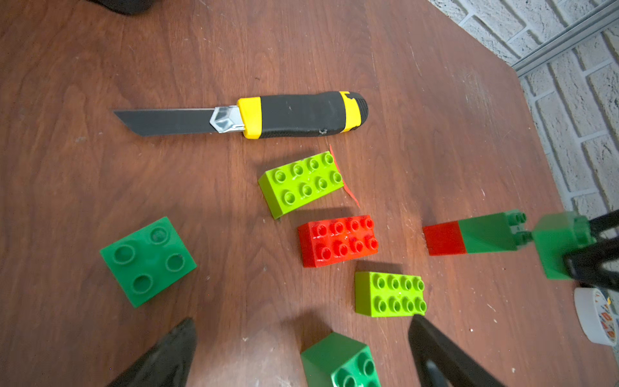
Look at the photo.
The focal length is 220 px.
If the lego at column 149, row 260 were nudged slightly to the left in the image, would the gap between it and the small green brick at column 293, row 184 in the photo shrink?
no
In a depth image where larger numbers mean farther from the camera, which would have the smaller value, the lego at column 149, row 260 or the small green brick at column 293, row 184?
the lego
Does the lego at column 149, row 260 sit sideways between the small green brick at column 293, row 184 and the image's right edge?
no
